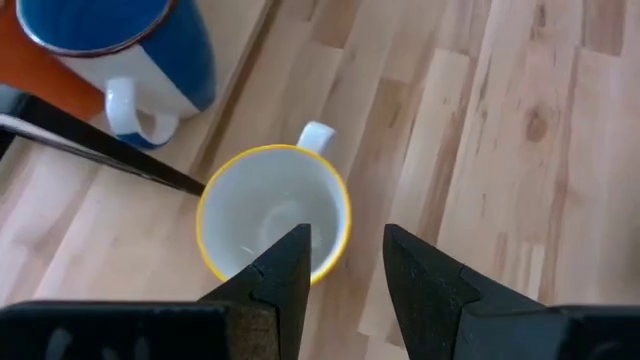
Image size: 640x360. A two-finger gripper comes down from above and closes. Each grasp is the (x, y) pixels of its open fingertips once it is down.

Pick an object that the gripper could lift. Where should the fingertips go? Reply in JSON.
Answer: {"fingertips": [[321, 290], [337, 163]]}

